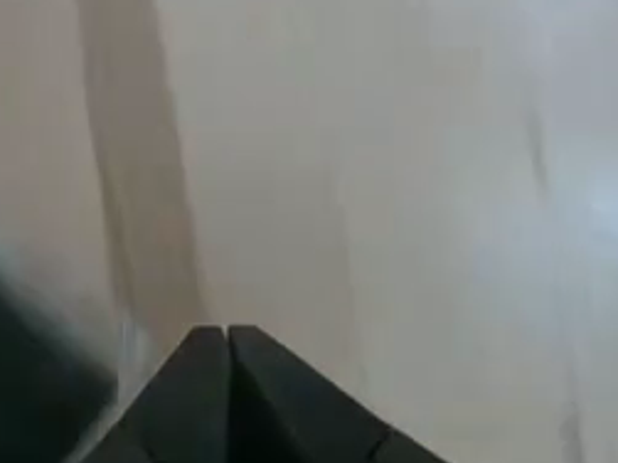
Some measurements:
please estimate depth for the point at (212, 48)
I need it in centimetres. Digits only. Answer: 15
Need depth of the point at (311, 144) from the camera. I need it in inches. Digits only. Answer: 6
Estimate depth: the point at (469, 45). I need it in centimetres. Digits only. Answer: 18
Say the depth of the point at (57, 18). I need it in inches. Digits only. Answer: 5
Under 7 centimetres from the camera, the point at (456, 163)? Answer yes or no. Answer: No
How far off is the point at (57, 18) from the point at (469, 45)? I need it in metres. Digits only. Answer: 0.09
